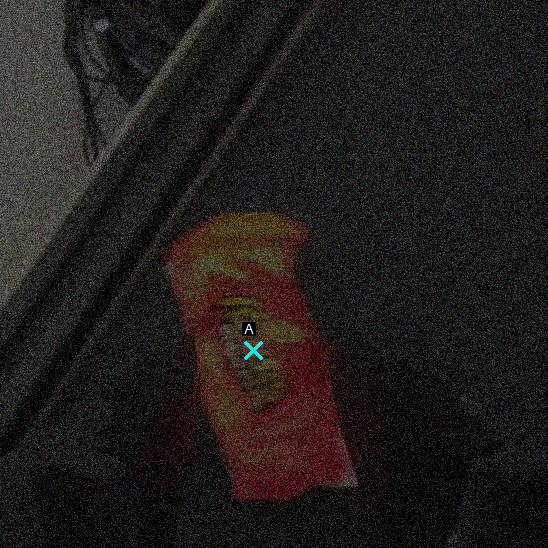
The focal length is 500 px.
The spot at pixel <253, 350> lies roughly 1.0 cm from the fingertips.
